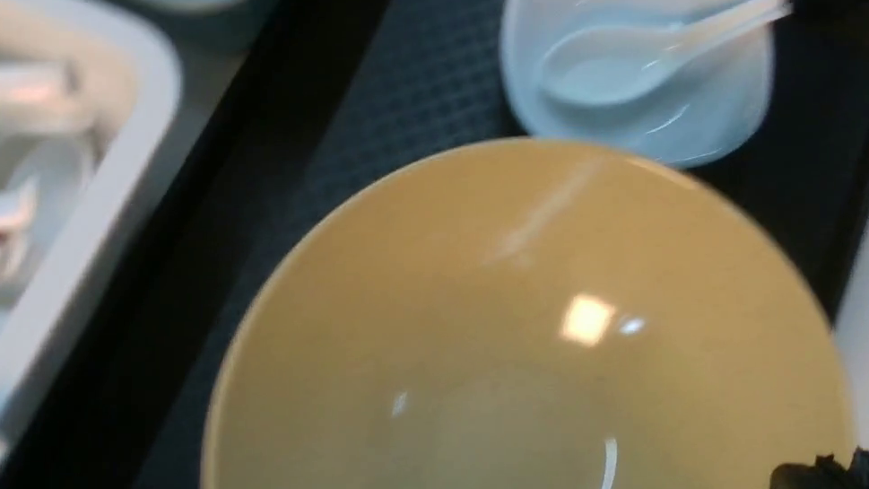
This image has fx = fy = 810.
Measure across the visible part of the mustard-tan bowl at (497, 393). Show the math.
Physical span ≈ 22.1 cm
Edges: (216, 386), (843, 386)
Span in pixels = 843 - 216 = 627 px
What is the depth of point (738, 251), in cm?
31.7
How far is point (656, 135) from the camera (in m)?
0.41
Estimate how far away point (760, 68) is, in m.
0.41
